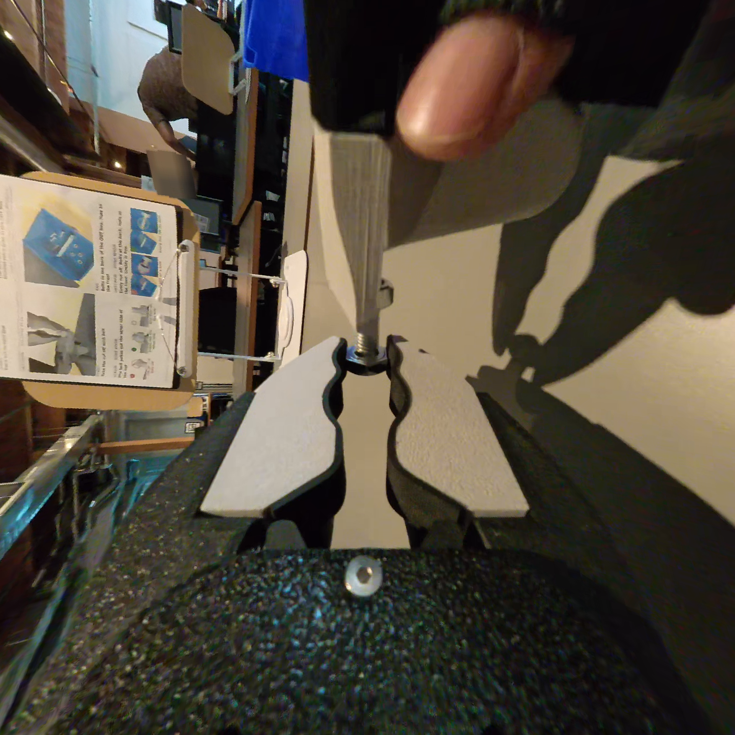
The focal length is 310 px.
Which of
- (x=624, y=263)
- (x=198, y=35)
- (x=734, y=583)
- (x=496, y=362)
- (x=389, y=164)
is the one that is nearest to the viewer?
(x=389, y=164)

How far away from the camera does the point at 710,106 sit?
9.3 centimetres

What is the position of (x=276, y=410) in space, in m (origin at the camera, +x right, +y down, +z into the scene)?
(-0.026, 0.012, 0.089)

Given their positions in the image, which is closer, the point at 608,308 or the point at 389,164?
the point at 389,164

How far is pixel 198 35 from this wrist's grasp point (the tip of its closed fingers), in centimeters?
207.9

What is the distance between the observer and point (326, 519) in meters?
0.076

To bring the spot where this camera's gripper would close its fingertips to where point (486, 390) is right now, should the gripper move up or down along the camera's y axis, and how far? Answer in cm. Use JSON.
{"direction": "down", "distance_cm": 2.2}

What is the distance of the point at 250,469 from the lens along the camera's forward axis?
0.234 feet

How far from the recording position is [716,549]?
9.0 cm

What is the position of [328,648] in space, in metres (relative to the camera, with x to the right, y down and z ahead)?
(-0.005, 0.039, 0.043)

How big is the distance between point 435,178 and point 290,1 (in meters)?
0.341

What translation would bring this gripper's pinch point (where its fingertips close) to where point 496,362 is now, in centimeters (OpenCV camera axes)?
(6.7, 0.7, 1.5)

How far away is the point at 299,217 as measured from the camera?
1.661ft

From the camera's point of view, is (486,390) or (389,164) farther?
(486,390)

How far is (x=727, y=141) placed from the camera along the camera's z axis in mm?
90

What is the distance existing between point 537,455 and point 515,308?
9.4cm

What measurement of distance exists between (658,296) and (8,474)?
6.558 meters

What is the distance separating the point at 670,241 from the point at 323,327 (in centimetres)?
32.5

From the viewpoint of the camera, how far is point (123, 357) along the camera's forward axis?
0.486m

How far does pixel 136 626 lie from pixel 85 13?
852.3 centimetres

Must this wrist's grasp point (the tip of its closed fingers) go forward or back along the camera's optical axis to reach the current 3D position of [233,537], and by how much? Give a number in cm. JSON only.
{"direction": "back", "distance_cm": 8.5}

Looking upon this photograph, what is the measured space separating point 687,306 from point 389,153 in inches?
4.14

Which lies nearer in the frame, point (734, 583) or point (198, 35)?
point (734, 583)

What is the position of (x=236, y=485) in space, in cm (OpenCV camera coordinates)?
(-2.9, 2.6, 6.8)

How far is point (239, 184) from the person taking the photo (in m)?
1.703

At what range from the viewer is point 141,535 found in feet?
0.193

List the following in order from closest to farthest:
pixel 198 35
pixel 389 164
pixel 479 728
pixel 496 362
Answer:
pixel 479 728
pixel 389 164
pixel 496 362
pixel 198 35
